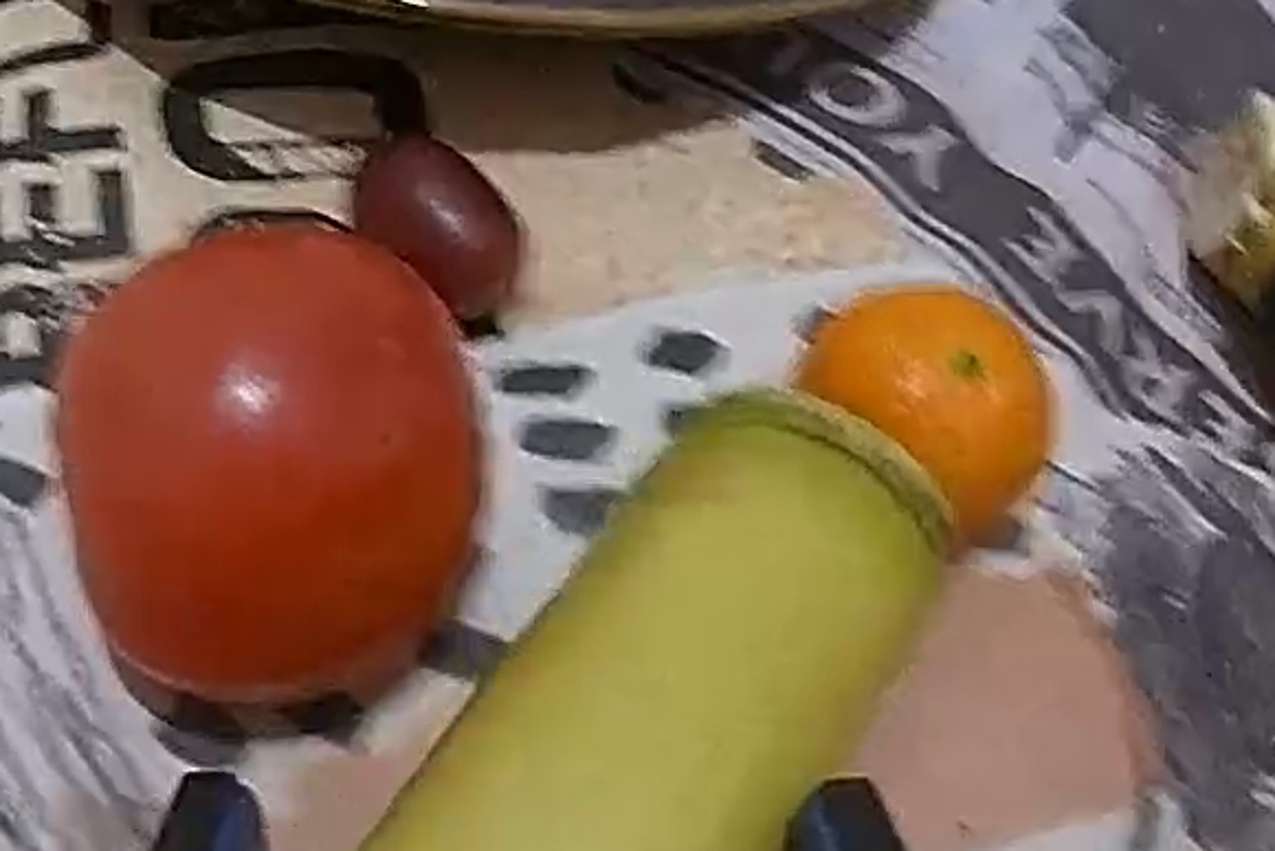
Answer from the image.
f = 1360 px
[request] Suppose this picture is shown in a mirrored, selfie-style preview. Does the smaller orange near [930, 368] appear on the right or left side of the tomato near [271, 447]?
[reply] Left
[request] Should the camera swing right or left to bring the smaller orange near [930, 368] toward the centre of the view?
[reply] Right
